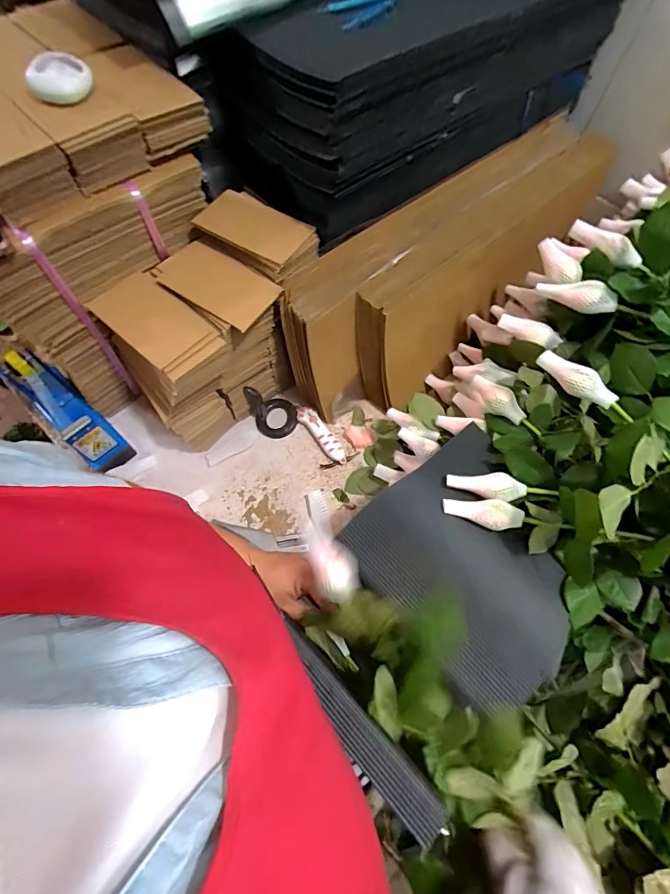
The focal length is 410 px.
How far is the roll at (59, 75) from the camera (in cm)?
38.0
